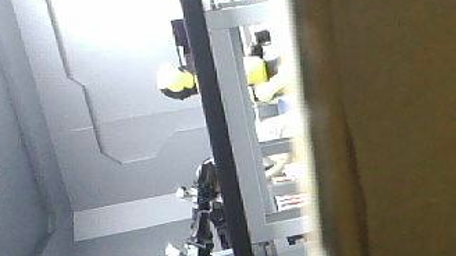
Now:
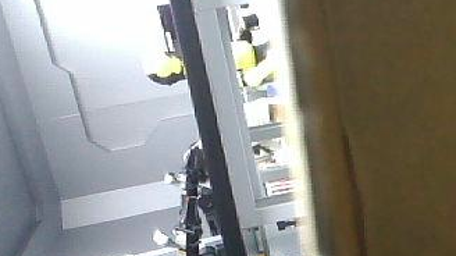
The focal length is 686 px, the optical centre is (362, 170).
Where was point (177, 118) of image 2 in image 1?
[188, 132]
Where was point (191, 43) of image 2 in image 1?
[204, 59]
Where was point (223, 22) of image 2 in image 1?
[235, 40]
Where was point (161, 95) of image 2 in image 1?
[174, 108]
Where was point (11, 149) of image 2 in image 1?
[25, 161]
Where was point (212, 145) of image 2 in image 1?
[223, 159]
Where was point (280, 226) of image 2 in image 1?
[290, 240]
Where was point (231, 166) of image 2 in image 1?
[242, 180]
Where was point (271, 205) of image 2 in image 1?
[281, 220]
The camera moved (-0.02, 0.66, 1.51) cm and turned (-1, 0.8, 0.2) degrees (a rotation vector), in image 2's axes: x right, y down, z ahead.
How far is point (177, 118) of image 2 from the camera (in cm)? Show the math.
Match in image 1: (188, 132)
Lens distortion: small
With the camera's turn undone = (188, 132) rotated by (1, -0.8, -0.2) degrees = (177, 120)
Shift in y = 120 − 118 = 2 px, too small to triangulate
Depth ≈ 383.9 cm
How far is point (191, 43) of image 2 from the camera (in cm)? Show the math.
Match in image 1: (204, 59)
Lens distortion: small
With the camera's turn undone = (204, 59) rotated by (1, -0.8, -0.2) degrees = (193, 47)
Shift in y = 47 − 43 = 4 px, too small to triangulate
Depth ≈ 133.6 cm
